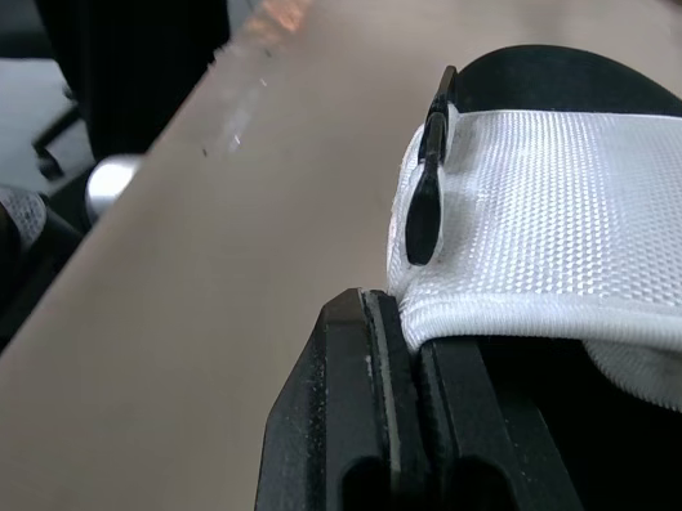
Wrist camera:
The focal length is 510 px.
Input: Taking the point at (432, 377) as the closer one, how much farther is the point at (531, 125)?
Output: 4.3 cm
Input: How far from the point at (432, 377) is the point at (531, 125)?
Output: 6.7 cm
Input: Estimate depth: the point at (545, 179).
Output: 8.9 cm
